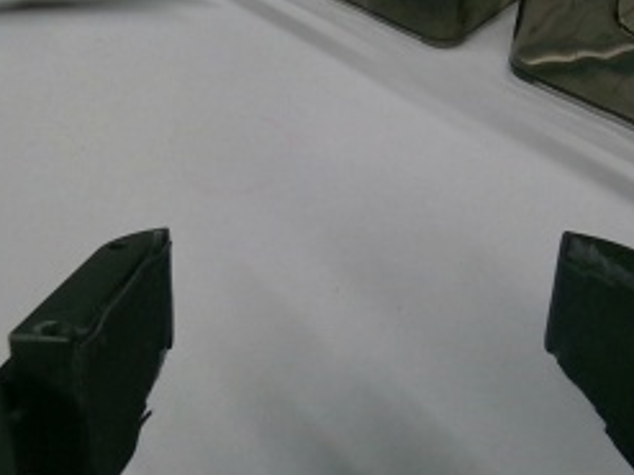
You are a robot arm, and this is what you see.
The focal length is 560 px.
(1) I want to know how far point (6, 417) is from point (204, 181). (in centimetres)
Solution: 13.7 centimetres
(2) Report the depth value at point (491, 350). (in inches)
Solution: 5.6 inches
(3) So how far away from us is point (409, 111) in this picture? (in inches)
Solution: 7.9 inches
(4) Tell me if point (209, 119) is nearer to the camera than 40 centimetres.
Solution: Yep
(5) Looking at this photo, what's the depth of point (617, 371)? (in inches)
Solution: 3.2 inches
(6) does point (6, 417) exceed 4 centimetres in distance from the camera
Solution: Yep
